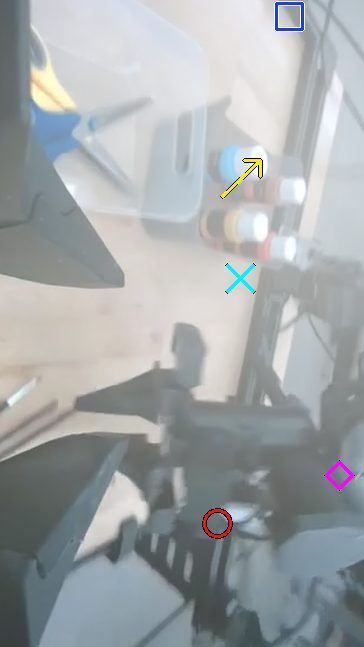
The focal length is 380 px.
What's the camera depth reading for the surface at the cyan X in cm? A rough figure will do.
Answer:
58
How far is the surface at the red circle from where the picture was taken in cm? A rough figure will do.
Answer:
26
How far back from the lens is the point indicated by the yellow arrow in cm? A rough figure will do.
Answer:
36
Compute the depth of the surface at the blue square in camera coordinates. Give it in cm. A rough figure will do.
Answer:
53
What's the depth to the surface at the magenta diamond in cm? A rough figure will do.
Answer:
27
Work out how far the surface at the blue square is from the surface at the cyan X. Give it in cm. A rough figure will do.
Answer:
38
